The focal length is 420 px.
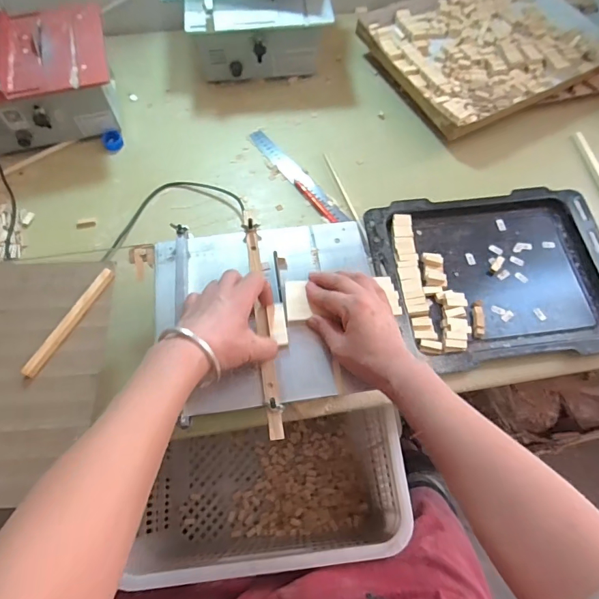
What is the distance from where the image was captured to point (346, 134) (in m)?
0.763

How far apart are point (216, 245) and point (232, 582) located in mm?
487

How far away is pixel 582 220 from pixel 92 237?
0.765 meters

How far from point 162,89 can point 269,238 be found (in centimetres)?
46.3

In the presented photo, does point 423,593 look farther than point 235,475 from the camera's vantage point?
No

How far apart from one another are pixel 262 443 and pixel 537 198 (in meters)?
0.682

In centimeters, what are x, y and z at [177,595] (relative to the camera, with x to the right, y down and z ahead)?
(-16.9, 41.1, 58.9)

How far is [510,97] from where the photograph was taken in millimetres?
741

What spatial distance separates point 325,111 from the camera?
0.788 m

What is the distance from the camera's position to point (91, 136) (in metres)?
0.741

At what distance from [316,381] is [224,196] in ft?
1.228

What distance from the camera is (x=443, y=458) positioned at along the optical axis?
14.16 inches

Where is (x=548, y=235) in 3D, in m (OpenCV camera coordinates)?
(0.395, -0.102, 0.672)

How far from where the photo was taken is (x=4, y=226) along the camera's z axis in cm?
66.0

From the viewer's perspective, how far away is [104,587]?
0.272m

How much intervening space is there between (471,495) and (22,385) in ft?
1.519

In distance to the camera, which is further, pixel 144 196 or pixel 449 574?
pixel 144 196

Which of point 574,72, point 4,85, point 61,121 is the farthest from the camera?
point 574,72

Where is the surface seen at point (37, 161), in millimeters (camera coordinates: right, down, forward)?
(-442, -233, 716)

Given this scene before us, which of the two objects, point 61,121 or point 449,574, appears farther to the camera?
point 61,121

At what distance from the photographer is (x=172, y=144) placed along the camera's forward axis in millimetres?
748

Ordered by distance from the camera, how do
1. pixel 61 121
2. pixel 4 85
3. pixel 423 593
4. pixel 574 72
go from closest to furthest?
pixel 423 593, pixel 4 85, pixel 61 121, pixel 574 72

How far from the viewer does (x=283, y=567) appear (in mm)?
560
